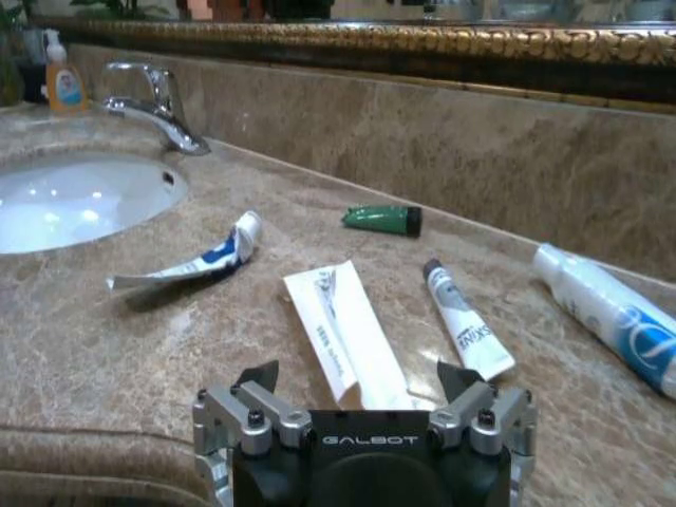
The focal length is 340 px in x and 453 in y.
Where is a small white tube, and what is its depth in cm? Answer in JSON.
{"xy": [464, 330], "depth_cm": 28.1}
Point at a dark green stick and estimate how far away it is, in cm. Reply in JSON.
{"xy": [381, 220], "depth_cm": 43.1}
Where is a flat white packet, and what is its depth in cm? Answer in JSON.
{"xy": [343, 334], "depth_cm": 27.3}
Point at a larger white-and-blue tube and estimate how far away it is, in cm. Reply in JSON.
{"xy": [612, 317], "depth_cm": 27.2}
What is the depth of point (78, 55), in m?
1.02
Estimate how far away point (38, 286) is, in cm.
34.1
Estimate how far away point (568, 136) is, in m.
0.37
